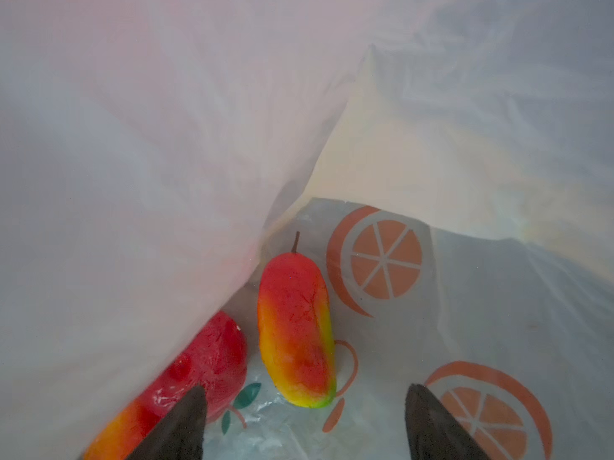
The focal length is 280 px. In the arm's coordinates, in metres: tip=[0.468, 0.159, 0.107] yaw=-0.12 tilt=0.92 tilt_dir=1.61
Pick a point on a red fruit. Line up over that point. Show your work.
Red fruit: at (212, 363)
Going straight down, the gripper lands at: (331, 389)
Gap right in the picture ≈ -0.070 m
Gap up in the picture ≈ 0.013 m
Picture right, in the arm's axes = (cos(yaw), sin(yaw)) = (cos(-0.12), sin(-0.12)) = (0.993, -0.120)
Picture up, in the arm's axes = (-sin(yaw), cos(yaw)) = (0.120, 0.993)
Move = gap right * picture right + gap up * picture up = -0.070 * (0.993, -0.120) + 0.013 * (0.120, 0.993) = (-0.068, 0.021) m
Target = tip + move = (0.468, 0.159) + (-0.068, 0.021) = (0.400, 0.180) m
Distance to move = sqrt((-0.068)^2 + 0.021^2) = 0.071 m
Lined up before the move (within 0.02 m)? 0.071 >= 0.02, so no
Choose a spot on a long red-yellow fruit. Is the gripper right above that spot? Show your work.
Long red-yellow fruit: at (296, 339)
Going straight down, the gripper lands at: (331, 389)
Gap right in the picture ≈ -0.016 m
Gap up in the picture ≈ 0.023 m
Picture right, in the arm's axes = (cos(yaw), sin(yaw)) = (cos(-0.12), sin(-0.12)) = (0.993, -0.120)
Picture up, in the arm's axes = (-sin(yaw), cos(yaw)) = (0.120, 0.993)
Move = gap right * picture right + gap up * picture up = -0.016 * (0.993, -0.120) + 0.023 * (0.120, 0.993) = (-0.013, 0.025) m
Target = tip + move = (0.468, 0.159) + (-0.013, 0.025) = (0.455, 0.184) m
Distance to move = sqrt((-0.013)^2 + 0.025^2) = 0.028 m
Lined up (within 0.02 m)? 0.028 >= 0.02, so no
